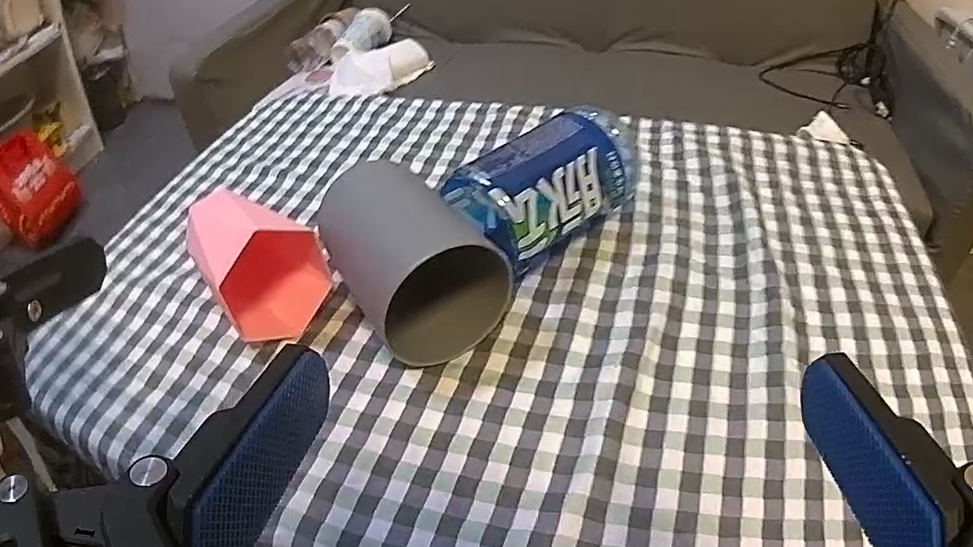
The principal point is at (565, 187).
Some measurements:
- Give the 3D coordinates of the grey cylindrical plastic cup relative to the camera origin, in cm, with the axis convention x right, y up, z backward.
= -8.9, -1.8, -25.5
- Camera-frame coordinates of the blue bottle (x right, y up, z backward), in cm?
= -0.4, 0.6, -30.4
